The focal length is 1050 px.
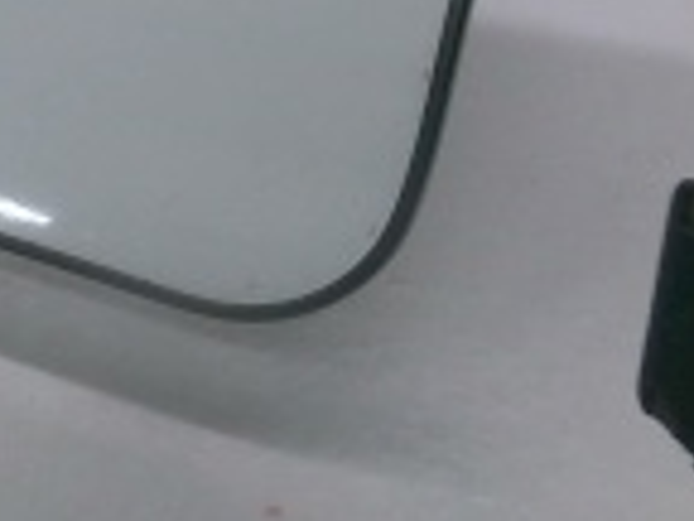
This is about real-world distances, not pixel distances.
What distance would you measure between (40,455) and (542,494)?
0.089 metres

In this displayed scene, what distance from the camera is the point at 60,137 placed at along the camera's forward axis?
190 mm

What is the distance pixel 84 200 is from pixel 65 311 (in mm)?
37

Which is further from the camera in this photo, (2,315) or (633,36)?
(633,36)

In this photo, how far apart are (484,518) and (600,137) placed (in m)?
0.123

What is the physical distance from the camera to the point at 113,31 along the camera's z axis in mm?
188

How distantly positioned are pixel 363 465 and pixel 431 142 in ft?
0.197

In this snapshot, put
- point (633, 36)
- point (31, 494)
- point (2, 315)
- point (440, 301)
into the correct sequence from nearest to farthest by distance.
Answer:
point (31, 494) < point (2, 315) < point (440, 301) < point (633, 36)

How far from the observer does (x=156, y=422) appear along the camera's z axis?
0.657 feet

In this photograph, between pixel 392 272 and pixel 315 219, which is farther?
pixel 392 272

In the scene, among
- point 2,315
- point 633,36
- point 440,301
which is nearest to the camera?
point 2,315

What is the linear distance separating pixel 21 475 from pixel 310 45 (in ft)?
0.306

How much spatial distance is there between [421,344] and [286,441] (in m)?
0.038

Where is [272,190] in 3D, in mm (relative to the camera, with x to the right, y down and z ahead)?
(-13, -12, 186)

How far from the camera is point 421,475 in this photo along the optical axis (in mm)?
200

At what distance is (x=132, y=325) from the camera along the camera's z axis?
0.710ft

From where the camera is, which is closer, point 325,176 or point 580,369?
point 325,176

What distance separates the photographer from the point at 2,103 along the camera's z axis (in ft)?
0.626

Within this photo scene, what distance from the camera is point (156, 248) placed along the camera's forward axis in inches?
7.41

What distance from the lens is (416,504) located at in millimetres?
196

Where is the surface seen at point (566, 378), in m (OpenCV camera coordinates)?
(0.040, 0.022, 0.223)

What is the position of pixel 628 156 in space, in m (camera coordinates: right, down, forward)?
(0.066, -0.026, 0.279)

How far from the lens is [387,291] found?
23.5cm
